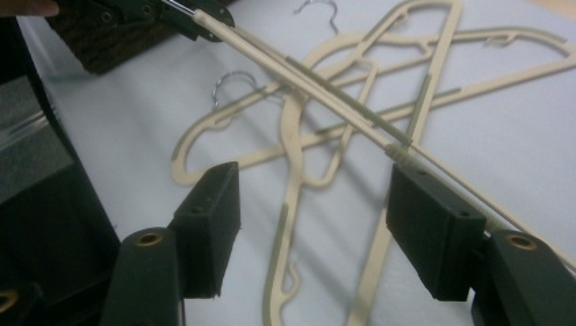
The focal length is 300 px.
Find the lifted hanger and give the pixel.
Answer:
(319, 84)

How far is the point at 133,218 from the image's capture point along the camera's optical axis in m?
0.25

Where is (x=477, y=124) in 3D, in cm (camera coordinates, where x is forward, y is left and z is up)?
(26.9, -17.4, 3.5)

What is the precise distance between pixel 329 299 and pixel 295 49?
26.2 centimetres

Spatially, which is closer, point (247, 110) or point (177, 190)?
point (177, 190)

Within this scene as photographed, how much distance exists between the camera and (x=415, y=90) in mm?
295

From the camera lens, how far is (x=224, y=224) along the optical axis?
0.275 feet

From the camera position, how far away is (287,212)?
0.791 feet

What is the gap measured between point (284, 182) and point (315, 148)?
1.71 inches

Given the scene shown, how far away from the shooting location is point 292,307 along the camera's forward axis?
8.21 inches

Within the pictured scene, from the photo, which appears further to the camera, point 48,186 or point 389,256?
point 48,186

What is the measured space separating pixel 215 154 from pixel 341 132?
0.391 ft

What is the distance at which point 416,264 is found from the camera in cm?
8.4

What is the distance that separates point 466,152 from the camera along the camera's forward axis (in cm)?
25.6

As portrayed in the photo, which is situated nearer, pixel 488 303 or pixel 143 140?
pixel 488 303

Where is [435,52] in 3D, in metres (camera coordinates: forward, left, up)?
(0.317, -0.160, 0.119)

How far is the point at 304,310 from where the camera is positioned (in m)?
0.21

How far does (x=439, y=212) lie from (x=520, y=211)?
0.691 ft
